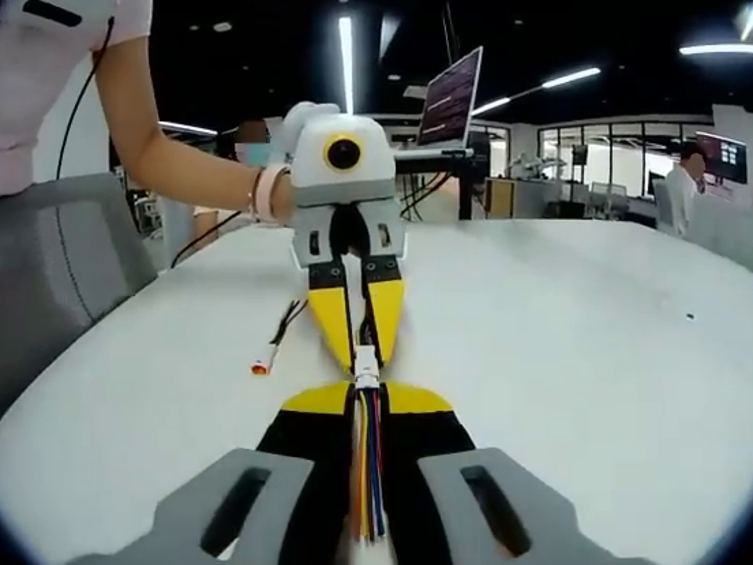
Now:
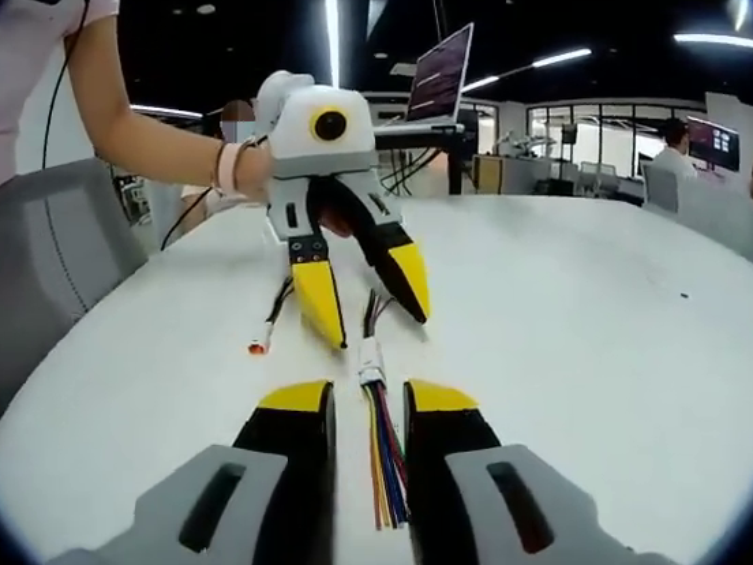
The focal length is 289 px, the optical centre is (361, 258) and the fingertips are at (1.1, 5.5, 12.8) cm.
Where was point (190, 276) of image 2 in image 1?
[200, 293]
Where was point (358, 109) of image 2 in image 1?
[372, 137]
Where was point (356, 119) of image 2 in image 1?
[370, 147]
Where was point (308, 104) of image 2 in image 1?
[324, 132]
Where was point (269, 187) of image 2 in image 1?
[294, 215]
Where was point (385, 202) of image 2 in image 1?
[389, 228]
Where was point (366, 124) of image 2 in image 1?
[381, 152]
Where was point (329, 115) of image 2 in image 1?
[342, 143]
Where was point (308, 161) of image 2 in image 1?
[325, 190]
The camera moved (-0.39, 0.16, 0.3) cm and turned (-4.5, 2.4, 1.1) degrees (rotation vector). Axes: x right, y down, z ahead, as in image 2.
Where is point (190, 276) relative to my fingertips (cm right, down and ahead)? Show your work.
In image 1: (200, 293)
Lens distortion: too large to triangulate
Depth ≈ 25.7 cm
Right of the camera ≈ -17.4 cm
Down from the camera ≈ 1.8 cm
Offset = (right, down, depth) − fingertips = (-17.4, 1.8, 25.7) − (1.1, 5.5, 12.8) = (-18.5, -3.7, 12.9) cm
If I closed now, would that point be between the fingertips? no
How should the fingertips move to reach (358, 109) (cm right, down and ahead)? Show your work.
In image 1: (372, 137)
Lens distortion: small
Corrected for the turn = (372, 137) rotated by (4.5, -2.4, -1.1) degrees = (357, 109)
Parallax in x = 357 − 358 = -1 px, too small to triangulate
Depth ≈ 18.7 cm
Right of the camera ≈ -0.3 cm
Down from the camera ≈ -10.6 cm
Offset = (right, down, depth) − fingertips = (-0.3, -10.6, 18.7) − (1.1, 5.5, 12.8) = (-1.4, -16.1, 5.9) cm
If I closed now, would that point be between the fingertips? no
